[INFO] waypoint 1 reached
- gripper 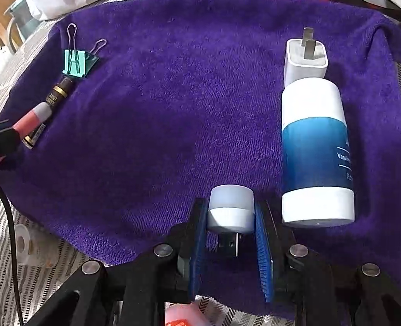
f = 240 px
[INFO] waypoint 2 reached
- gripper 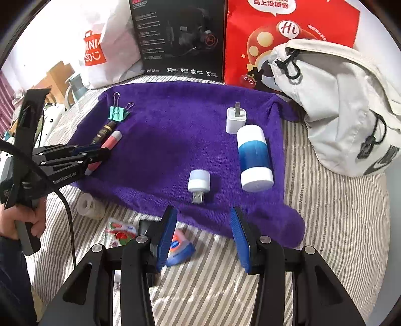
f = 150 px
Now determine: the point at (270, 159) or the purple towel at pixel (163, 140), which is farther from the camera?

the purple towel at pixel (163, 140)

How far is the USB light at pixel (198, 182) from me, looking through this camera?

about 158 mm

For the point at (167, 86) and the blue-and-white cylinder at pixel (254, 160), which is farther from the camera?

the point at (167, 86)

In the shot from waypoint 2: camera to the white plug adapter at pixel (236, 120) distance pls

about 192 mm

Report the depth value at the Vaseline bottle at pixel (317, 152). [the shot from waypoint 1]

about 96 mm

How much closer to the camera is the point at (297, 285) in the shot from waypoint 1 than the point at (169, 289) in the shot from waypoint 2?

65 mm

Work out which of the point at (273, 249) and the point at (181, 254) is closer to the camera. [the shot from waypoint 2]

the point at (273, 249)

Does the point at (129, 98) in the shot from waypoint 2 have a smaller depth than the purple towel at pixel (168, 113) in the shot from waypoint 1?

nope

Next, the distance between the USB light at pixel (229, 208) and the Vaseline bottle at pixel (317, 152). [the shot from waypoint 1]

about 48 mm

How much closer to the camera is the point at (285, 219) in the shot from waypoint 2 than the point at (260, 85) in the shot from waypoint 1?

36 mm

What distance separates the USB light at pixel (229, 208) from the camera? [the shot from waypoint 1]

about 108 mm

